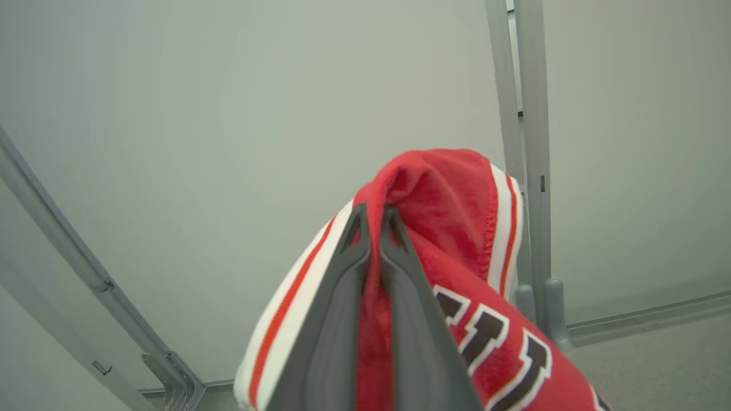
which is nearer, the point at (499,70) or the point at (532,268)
The point at (499,70).

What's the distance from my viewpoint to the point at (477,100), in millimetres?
Approx. 466 mm.

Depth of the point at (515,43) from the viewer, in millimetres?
Approx. 428 mm.

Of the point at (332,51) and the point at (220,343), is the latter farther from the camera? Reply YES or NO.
YES.

